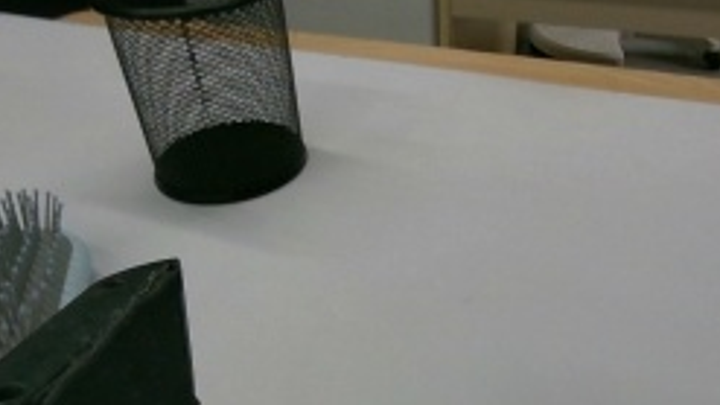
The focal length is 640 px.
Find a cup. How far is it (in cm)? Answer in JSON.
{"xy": [205, 77], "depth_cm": 28.4}
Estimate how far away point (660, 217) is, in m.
0.290
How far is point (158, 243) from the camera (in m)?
0.295
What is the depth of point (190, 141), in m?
0.301
